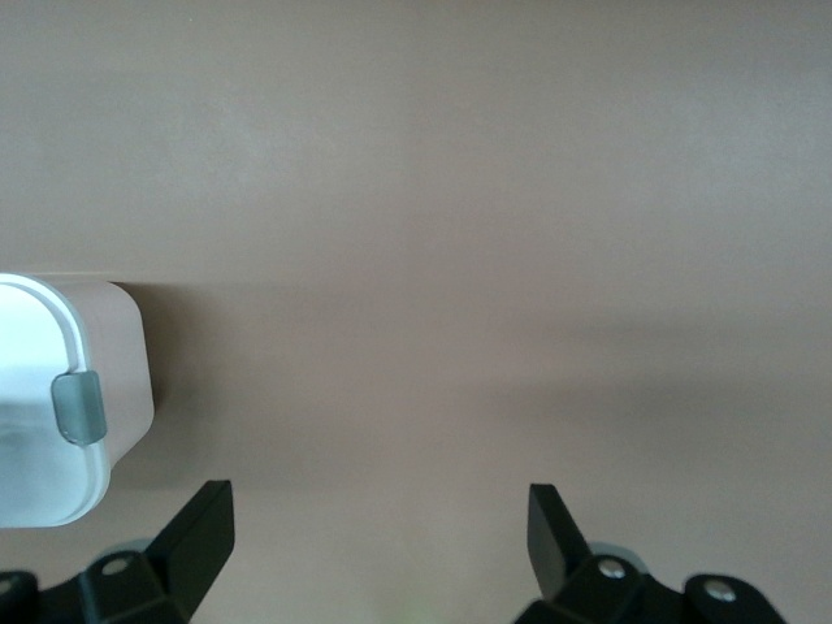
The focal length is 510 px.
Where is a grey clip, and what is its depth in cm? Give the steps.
Pixel: (77, 407)
Endpoints: (72, 371), (85, 446)
Span in the image = √((85 − 72)² + (446 − 371)²) = 76 px
Physical span ≈ 6.8 cm
Depth = focal length × physical span ÷ span in the image = 510 × 6.8 ÷ 76 = 45.6 cm
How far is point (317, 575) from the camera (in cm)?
64.5
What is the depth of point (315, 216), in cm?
55.1
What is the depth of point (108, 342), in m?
0.490
